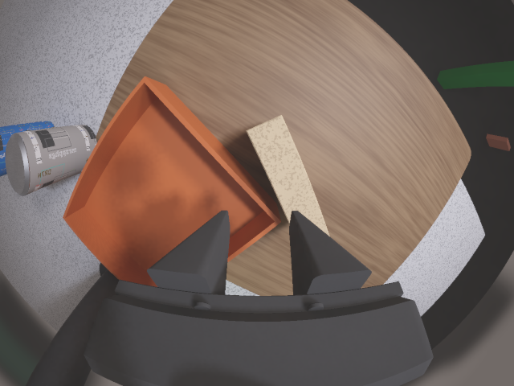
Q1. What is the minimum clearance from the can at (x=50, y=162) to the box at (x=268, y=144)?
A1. Roughly 20.3 cm

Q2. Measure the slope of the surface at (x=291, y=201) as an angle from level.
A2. Roughly 0 degrees

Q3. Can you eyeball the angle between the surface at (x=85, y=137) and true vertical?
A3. Roughly 0 degrees

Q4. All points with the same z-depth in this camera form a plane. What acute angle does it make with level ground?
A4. Roughly 18 degrees

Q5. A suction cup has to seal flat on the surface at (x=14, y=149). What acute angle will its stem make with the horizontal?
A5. Roughly 90 degrees

